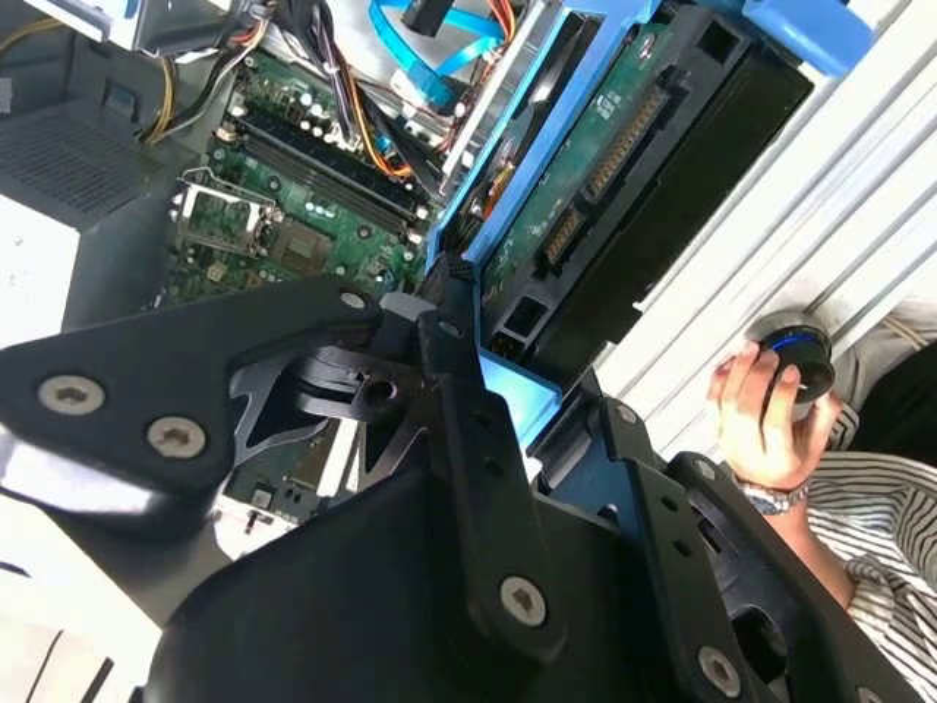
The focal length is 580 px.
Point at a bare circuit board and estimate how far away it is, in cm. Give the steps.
Location: (625, 103)
Edges: (521, 269), (670, 35)
Size in the image = sqrt((670 - 521)^2 + (269 - 35)^2) = 277 px
Real size: about 5.3 cm
Distance = focal length * real size / size in the image = 580 * 5.3 / 277 = 11.1 cm
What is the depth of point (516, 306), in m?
0.127
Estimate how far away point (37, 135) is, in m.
0.351
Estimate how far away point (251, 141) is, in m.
0.410
